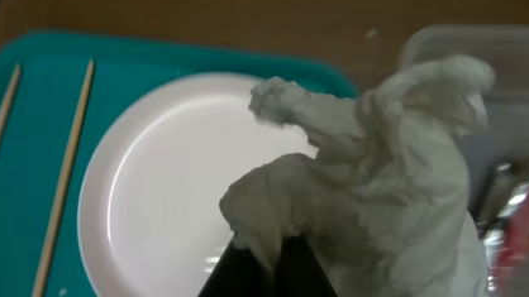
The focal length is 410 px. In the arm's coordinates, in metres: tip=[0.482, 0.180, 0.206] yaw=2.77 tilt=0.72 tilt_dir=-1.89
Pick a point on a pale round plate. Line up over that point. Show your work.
Pale round plate: at (187, 139)
Where the gripper would land: (282, 228)
Offset right in the image ~ -0.070 m
Offset up in the image ~ 0.063 m
Image right, in the arm's axes = (cos(yaw), sin(yaw)) = (cos(2.77), sin(2.77)) = (-0.932, 0.363)
Image up, in the arm's axes = (-sin(yaw), cos(yaw)) = (-0.363, -0.932)
Move = offset right * image right + offset up * image up = -0.070 * (-0.932, 0.363) + 0.063 * (-0.363, -0.932) = (0.042, -0.084) m
Goal = tip + move = (0.482, 0.180) + (0.042, -0.084) = (0.524, 0.096) m
Length of the move = sqrt(0.042**2 + (-0.084)**2) = 0.094 m
Lined up before moving (within 0.02 m)? 0.094 >= 0.02, so no
